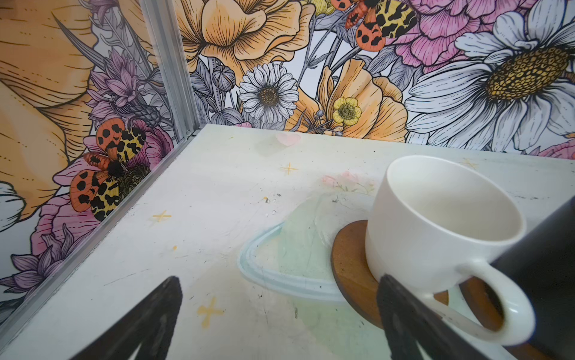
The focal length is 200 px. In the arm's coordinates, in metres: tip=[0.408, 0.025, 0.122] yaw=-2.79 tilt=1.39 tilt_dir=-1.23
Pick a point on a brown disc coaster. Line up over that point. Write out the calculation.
Brown disc coaster: at (356, 281)
Where the gripper would land: below the image
Error right in the image: about 0.079 m
Error up in the image: about 0.053 m
Image right, in the arm's axes = (cos(yaw), sin(yaw)) = (cos(-2.79), sin(-2.79)) = (-0.939, -0.344)
Image up, in the arm's axes = (-sin(yaw), cos(yaw)) = (0.344, -0.939)
Move = error right * image right + error up * image up = 0.079 * (-0.939, -0.344) + 0.053 * (0.344, -0.939) = (-0.056, -0.077) m
New position = tip + move = (0.408, 0.025) + (-0.056, -0.077) = (0.352, -0.052) m
Length of the move = sqrt((-0.056)^2 + (-0.077)^2) = 0.095 m
Lined up before moving (within 0.02 m)? 0.095 >= 0.02, so no
